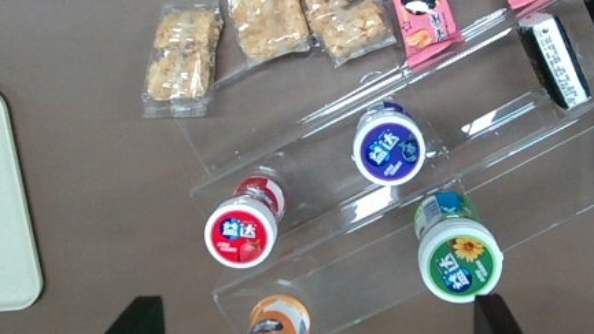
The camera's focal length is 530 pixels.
Determine the left-right offset of the lid at x=458, y=254 from the fingertips. Give it in millimeters. Return JSON. Use signs: + is right.
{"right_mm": 76}

In gripper-forward terms, how far away is the lid at x=458, y=254 from the tips? Give it in millimeters. Return JSON.
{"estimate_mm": 187}

